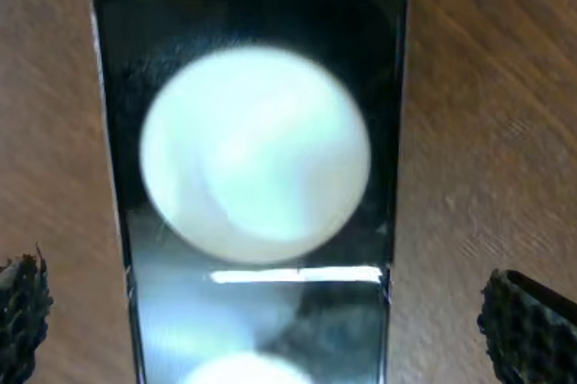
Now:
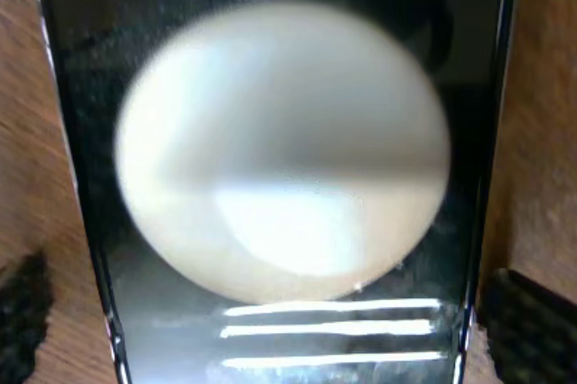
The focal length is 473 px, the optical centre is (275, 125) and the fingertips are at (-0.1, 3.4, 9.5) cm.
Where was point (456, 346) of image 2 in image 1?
[381, 301]
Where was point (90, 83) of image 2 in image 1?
[127, 97]
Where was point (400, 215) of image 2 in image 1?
[336, 197]
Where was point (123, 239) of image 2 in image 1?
[141, 211]
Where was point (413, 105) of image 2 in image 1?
[343, 116]
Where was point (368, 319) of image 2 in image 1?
[317, 275]
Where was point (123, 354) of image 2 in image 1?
[135, 301]
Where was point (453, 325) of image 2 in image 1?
[378, 282]
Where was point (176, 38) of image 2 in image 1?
[185, 68]
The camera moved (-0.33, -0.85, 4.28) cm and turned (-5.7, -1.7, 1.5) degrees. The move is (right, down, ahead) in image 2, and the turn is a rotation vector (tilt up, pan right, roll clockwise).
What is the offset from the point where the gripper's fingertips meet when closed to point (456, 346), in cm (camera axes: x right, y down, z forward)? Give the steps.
Same point in image 1: (381, 301)
Lens distortion: small
Without the rotation = (381, 301) rotated by (5.7, 1.7, -1.5) degrees = (396, 247)
Parallax in y = 247 - 346 = -99 px
Pixels from centre = 247 - 125 = 122 px
Depth = (focal length * move down - pixels from centre * move ahead) / parallax = (473 * (-0.85) - 122 * 4.28) / (-99) = (-402.05 - 522.16) / (-99) = -924.21 / (-99) = 9.3 cm
Right of the camera = (x - centre x) * depth / focal length = (456 - 275) * 9.3 / 473 = 3.6 cm
Down from the camera = (y - centre y) * depth / focal length = (346 - 125) * 9.3 / 473 = 4.3 cm
Offset = (right, down, depth) - fingertips = (3.6, 4.3, 9.3) - (-0.1, 3.4, 9.5) = (3.7, 0.9, -0.2) cm
Would the fingertips close on that exact spot? maybe
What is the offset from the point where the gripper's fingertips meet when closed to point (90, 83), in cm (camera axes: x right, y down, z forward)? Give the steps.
Same point in image 1: (127, 97)
Lens distortion: small
Without the rotation = (127, 97) rotated by (5.7, 1.7, -1.5) degrees = (140, 54)
Parallax in x = 140 - 90 = 50 px
Pixels from centre = 140 - 275 = -135 px
Depth = (focal length * move right - pixels from centre * move ahead) / parallax = (473 * (-0.33) - (-135) * 4.28) / 50 = (-156.09 - (-577.8)) / 50 = 421.71 / 50 = 8.4 cm
Right of the camera = (x - centre x) * depth / focal length = (90 - 275) * 8.4 / 473 = -3.3 cm
Down from the camera = (y - centre y) * depth / focal length = (83 - 125) * 8.4 / 473 = -0.7 cm
Offset = (right, down, depth) - fingertips = (-3.3, -0.7, 8.4) - (-0.1, 3.4, 9.5) = (-3.2, -4.1, -1.1) cm
Would the fingertips close on that exact spot? no
